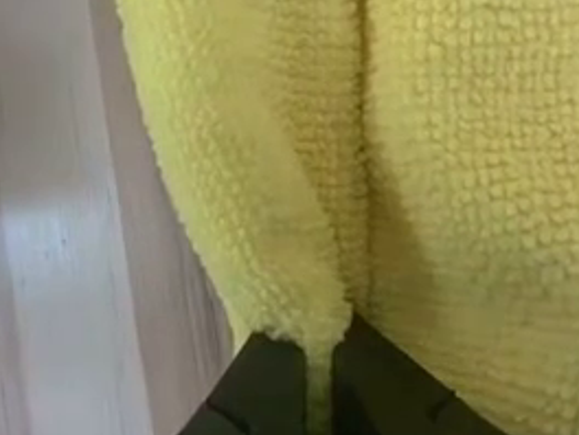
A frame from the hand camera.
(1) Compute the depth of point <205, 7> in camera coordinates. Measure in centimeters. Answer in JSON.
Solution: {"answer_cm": 10}
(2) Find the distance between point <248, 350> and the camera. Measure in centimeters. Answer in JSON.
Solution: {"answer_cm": 9}
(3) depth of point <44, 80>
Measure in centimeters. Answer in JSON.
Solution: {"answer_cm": 14}
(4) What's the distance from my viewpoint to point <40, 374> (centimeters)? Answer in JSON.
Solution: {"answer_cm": 14}
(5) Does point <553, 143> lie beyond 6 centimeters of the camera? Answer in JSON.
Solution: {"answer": true}
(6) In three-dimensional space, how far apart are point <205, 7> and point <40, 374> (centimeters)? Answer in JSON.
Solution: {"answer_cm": 9}
